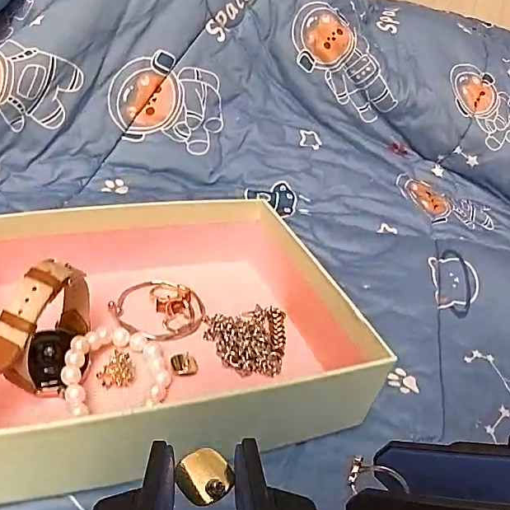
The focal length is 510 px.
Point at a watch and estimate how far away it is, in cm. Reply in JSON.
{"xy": [13, 347], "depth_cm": 20.0}
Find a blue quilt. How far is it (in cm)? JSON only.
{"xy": [498, 198], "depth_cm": 49.6}
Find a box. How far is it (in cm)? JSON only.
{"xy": [0, 444], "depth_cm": 16.1}
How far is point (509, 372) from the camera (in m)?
0.299
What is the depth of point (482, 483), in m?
0.133
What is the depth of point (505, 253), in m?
0.383
